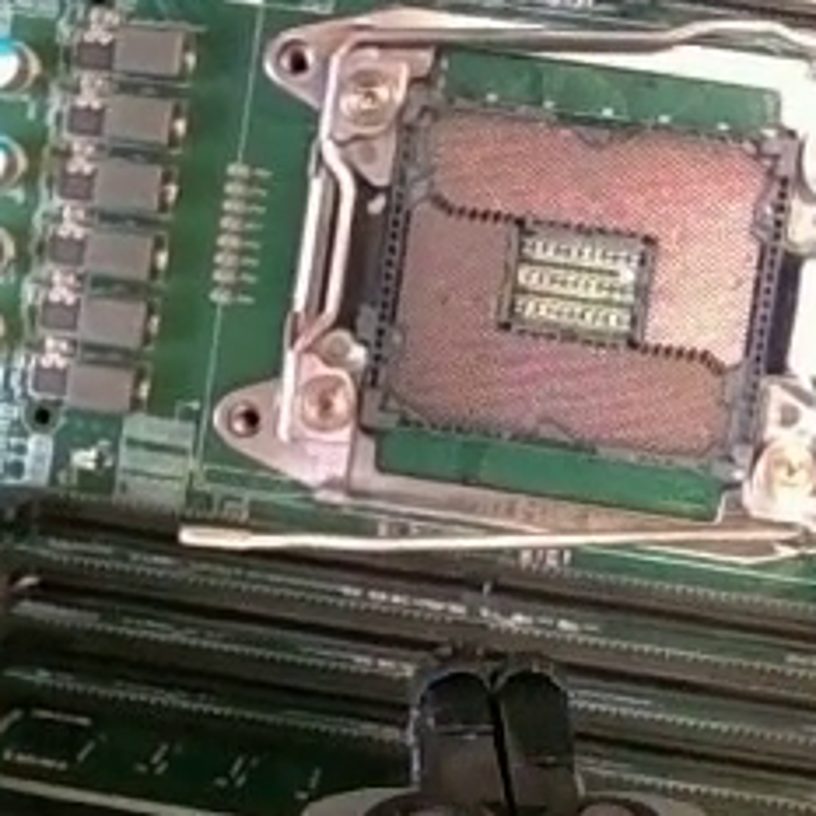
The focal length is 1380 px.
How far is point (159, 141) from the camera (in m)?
0.208
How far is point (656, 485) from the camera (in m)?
0.210
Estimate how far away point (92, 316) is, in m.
0.209
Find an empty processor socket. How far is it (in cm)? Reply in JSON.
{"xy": [569, 288], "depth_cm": 21.0}
